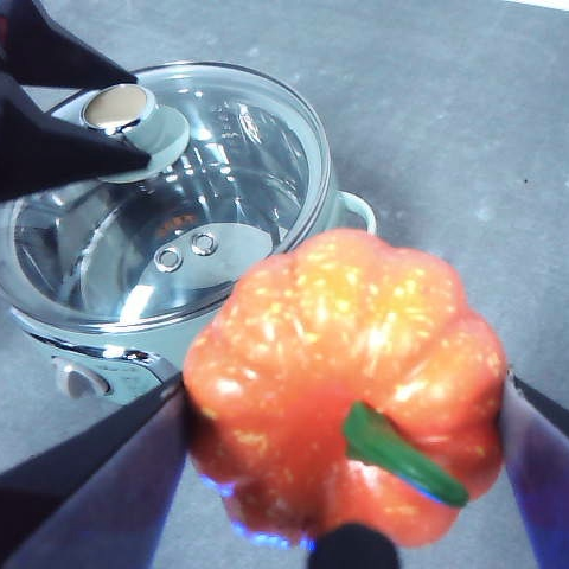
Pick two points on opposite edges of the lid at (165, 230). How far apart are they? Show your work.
Real span ≈ 14.8 cm
Edges: (113, 87), (195, 312)
Apparent span = √((195 - 113)² + (312 - 87)²) = 239 px
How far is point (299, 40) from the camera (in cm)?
67.5
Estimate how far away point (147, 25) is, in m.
0.726
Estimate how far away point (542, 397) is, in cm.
12.0
